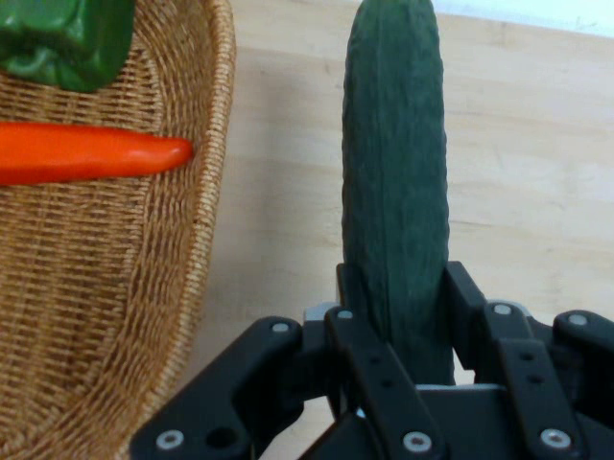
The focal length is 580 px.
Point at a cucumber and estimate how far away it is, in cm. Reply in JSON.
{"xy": [396, 182], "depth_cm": 18.0}
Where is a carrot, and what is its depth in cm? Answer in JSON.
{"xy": [92, 152], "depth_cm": 30.9}
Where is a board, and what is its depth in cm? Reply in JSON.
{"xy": [519, 162], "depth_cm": 35.9}
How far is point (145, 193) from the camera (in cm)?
32.6
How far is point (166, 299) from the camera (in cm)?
29.9
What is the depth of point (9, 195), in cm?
32.3
